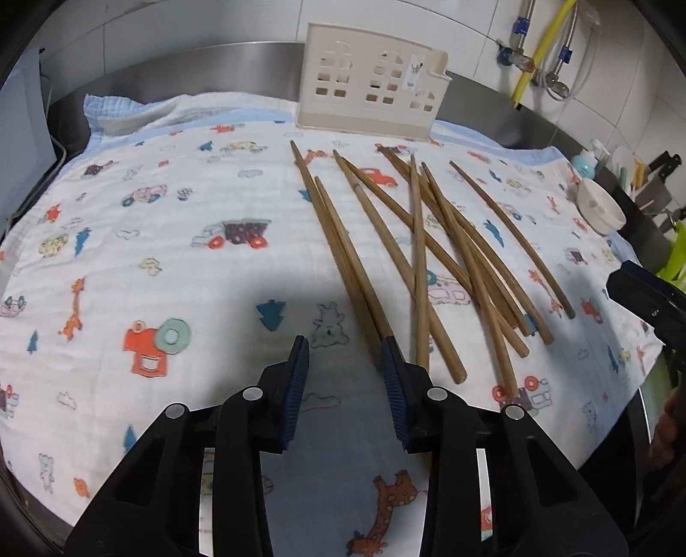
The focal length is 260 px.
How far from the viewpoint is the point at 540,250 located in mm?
228

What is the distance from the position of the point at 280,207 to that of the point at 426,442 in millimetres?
177

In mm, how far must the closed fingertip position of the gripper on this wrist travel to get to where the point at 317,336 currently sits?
15

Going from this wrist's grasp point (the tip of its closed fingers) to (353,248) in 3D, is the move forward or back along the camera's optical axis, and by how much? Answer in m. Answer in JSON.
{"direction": "forward", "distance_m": 0.042}

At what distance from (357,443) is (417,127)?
36.9cm

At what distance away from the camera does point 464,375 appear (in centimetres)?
12.9

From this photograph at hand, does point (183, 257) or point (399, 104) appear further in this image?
point (399, 104)

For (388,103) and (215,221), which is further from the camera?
(388,103)

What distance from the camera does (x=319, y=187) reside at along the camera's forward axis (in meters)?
0.211

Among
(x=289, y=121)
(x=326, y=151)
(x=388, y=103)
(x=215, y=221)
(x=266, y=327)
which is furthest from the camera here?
(x=289, y=121)

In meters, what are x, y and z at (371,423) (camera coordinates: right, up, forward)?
(0.012, -0.069, 0.111)

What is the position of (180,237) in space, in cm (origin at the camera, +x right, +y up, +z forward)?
(-11.5, 2.8, 15.7)

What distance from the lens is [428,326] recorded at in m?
0.148

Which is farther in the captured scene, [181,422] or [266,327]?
[266,327]

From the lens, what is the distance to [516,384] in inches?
5.00

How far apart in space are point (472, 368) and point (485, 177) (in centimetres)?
27.9

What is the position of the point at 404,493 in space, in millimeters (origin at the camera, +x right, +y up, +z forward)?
(27, -100, 90)

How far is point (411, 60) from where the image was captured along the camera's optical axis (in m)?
0.227

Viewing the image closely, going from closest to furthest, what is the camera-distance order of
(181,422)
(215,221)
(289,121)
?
(181,422), (215,221), (289,121)

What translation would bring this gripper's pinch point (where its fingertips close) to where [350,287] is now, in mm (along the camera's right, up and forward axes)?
(3, 29, 24)

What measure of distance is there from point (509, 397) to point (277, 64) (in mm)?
451

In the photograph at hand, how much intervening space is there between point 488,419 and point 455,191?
0.803 feet

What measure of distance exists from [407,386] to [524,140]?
0.665 m

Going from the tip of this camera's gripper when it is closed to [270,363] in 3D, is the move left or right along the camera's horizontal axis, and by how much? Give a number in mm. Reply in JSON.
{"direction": "left", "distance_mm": 36}

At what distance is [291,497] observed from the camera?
0.083 meters

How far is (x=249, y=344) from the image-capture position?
12.5 centimetres

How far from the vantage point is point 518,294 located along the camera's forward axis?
176mm
